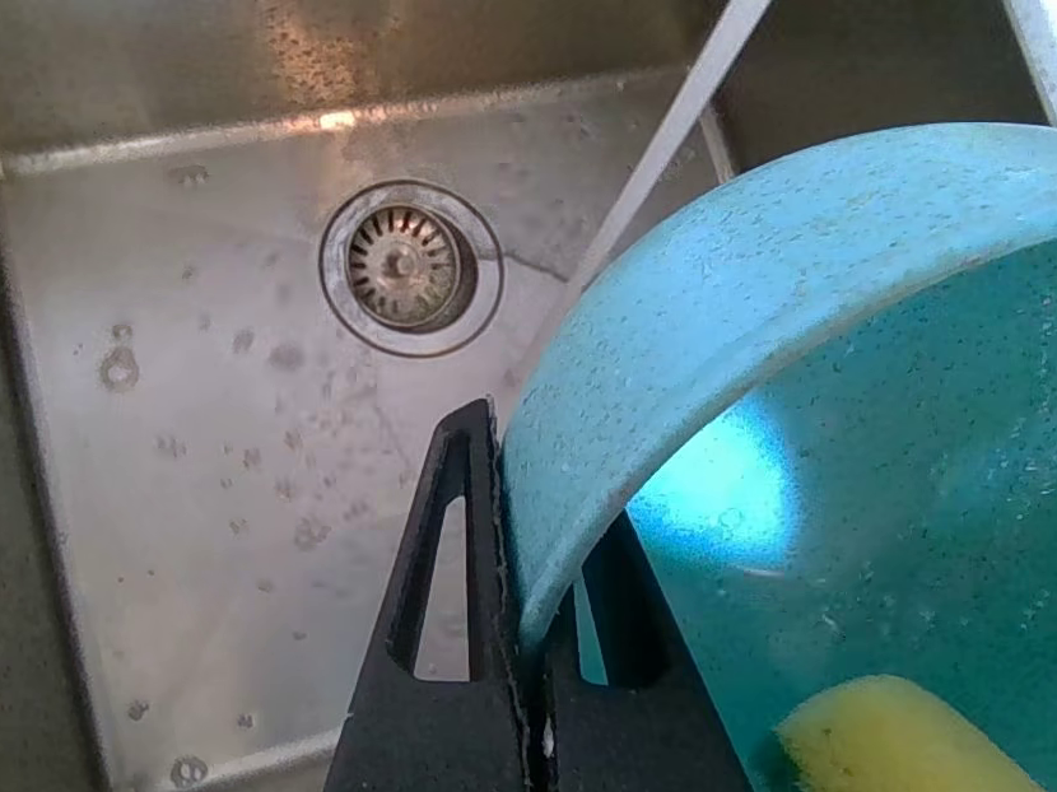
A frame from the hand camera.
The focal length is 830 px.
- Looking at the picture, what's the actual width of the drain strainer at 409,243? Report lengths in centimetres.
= 11.6
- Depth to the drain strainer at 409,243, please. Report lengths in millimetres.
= 534
